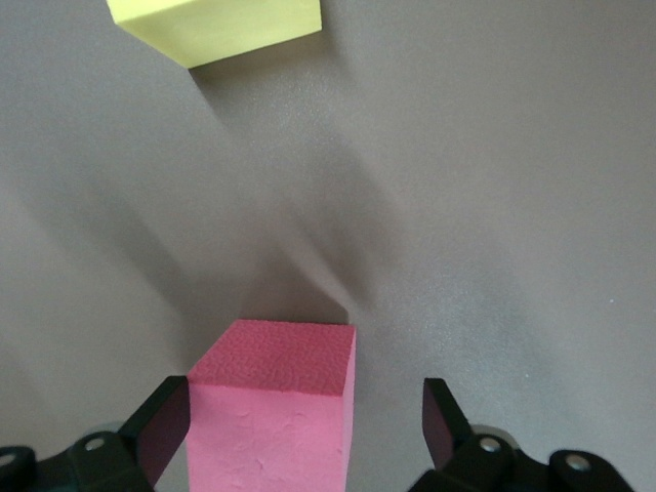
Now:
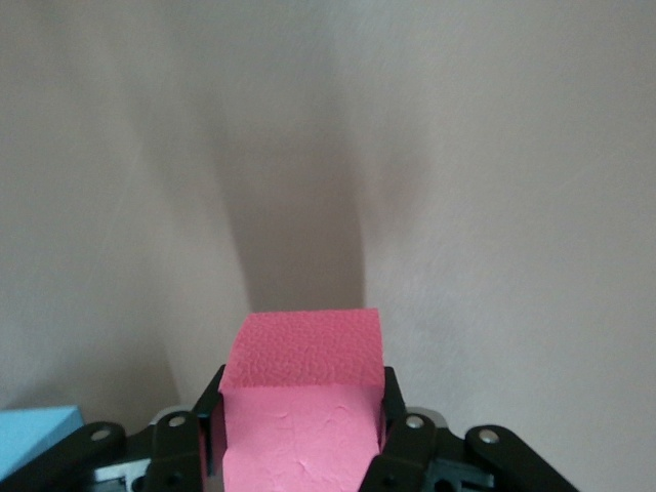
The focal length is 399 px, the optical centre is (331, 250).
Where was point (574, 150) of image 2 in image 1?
out of view
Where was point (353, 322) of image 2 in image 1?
moved
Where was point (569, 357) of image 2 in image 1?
out of view
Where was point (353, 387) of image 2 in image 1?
moved
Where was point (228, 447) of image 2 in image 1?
moved
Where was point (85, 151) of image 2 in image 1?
out of view
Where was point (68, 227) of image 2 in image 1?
out of view
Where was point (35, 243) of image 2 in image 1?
out of view
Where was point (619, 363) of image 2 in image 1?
out of view
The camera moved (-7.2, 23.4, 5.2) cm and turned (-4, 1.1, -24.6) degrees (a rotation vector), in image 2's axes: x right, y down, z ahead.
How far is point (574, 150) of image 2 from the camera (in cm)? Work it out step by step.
In image 1: out of view, so can't triangulate
Estimated depth ≈ 19.3 cm
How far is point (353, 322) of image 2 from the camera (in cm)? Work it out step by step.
In image 1: it moved, so can't triangulate
Estimated depth ≈ 15.7 cm
